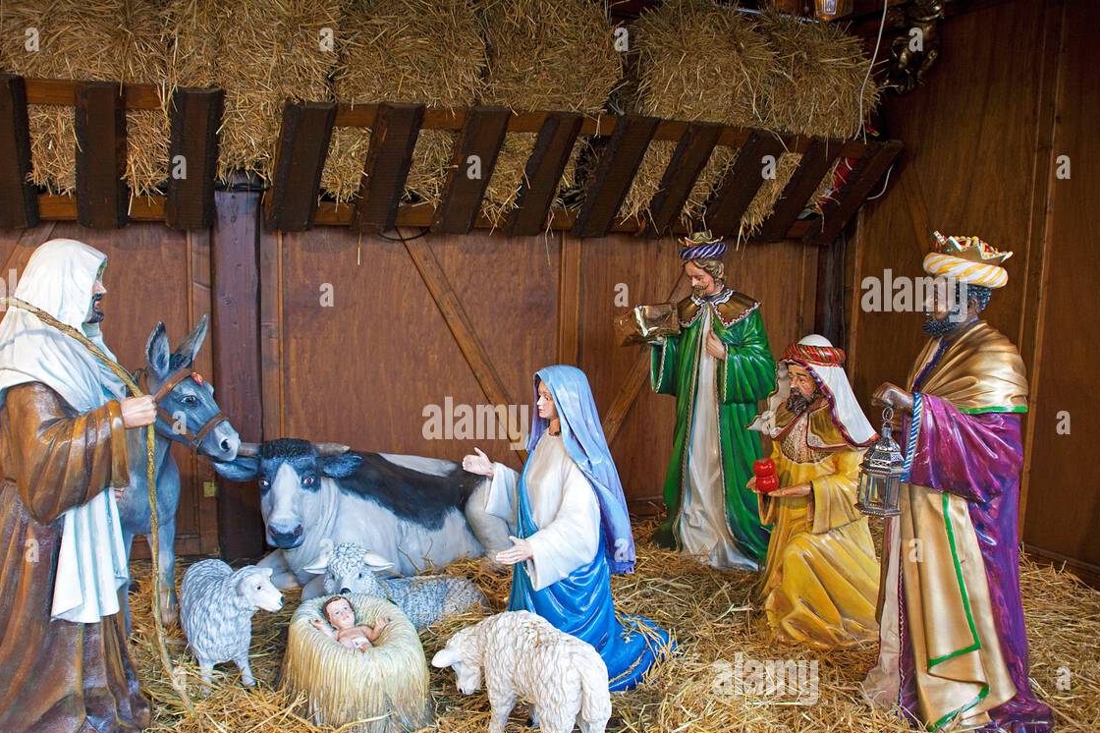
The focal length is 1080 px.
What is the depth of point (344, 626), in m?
4.660
